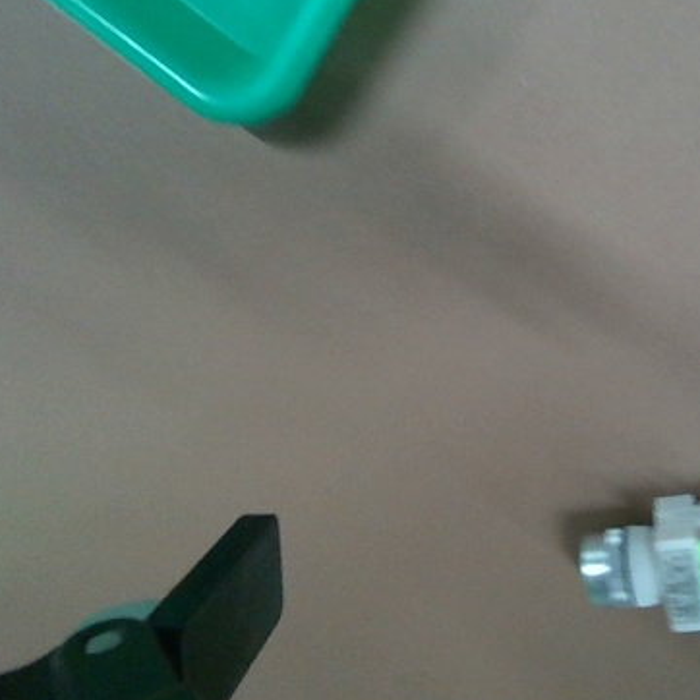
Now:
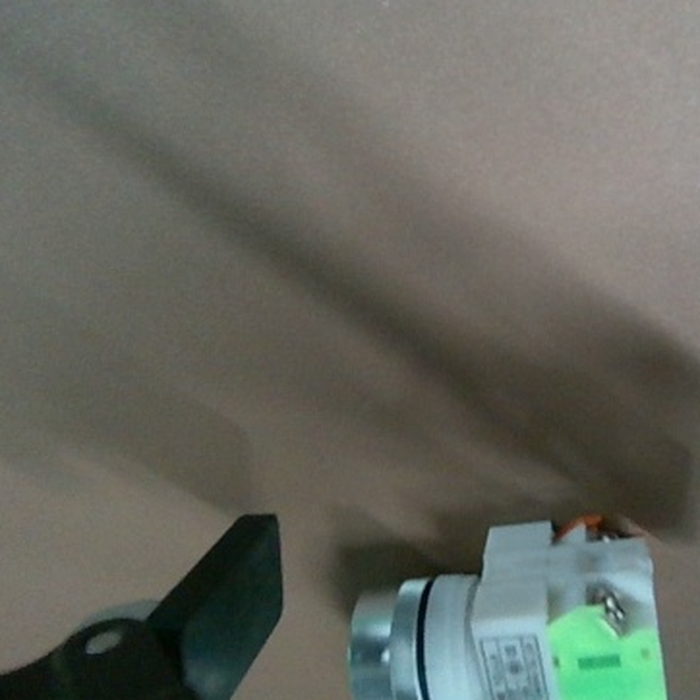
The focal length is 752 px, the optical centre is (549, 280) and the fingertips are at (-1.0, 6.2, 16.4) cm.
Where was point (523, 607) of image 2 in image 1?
[682, 535]
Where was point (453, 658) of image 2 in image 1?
[643, 566]
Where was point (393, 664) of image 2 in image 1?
[608, 574]
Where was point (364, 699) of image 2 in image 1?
[594, 595]
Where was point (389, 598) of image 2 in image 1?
[599, 539]
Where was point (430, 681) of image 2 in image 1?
[630, 581]
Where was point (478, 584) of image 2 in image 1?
[652, 528]
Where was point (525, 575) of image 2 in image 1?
[680, 520]
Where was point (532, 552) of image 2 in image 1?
[683, 508]
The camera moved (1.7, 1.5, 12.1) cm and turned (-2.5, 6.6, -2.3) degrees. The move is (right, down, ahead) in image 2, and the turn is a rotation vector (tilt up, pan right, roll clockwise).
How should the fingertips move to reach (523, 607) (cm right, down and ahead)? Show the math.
Match in image 1: (682, 535)
Lens distortion: small
Corrected for the turn = (682, 535) rotated by (2.5, -6.6, 2.3) degrees = (584, 499)
Shift in y = 499 - 607 = -108 px
Pixels from centre = 499 - 280 = 219 px
Depth = (focal length * move down - pixels from centre * move ahead) / shift = (752 * 1.5 - 219 * 12.1) / (-108) = (1128 - 2649.9) / (-108) = -1521.9 / (-108) = 14.1 cm
Right of the camera = (x - centre x) * depth / focal length = (523 - 549) * 14.1 / 752 = -0.5 cm
Down from the camera = (y - centre y) * depth / focal length = (607 - 280) * 14.1 / 752 = 6.1 cm
From the fingertips = (right, down, depth) - fingertips = (-0.5, 6.1, 14.1) - (-1.0, 6.2, 16.4) = (0.5, -0.1, -2.3) cm
Between the fingers? yes
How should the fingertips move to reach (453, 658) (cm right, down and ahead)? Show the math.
Match in image 1: (643, 566)
Lens distortion: small
Corrected for the turn = (643, 566) rotated by (2.5, -6.6, 2.3) degrees = (545, 529)
Shift in y = 529 - 658 = -129 px
Pixels from centre = 529 - 280 = 249 px
Depth = (focal length * move down - pixels from centre * move ahead) / shift = (752 * 1.5 - 249 * 12.1) / (-129) = (1128 - 3012.9) / (-129) = -1884.9 / (-129) = 14.6 cm
Right of the camera = (x - centre x) * depth / focal length = (453 - 549) * 14.6 / 752 = -1.9 cm
Down from the camera = (y - centre y) * depth / focal length = (658 - 280) * 14.6 / 752 = 7.3 cm
From the fingertips = (right, down, depth) - fingertips = (-1.9, 7.3, 14.6) - (-1.0, 6.2, 16.4) = (-0.9, 1.1, -1.8) cm
Between the fingers? yes
